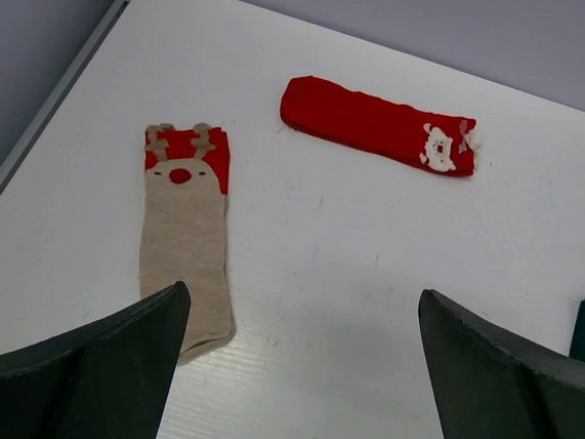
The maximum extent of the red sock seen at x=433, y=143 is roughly 23 centimetres.
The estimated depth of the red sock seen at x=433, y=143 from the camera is 48 centimetres.
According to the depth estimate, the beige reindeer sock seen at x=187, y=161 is 41 centimetres from the camera.
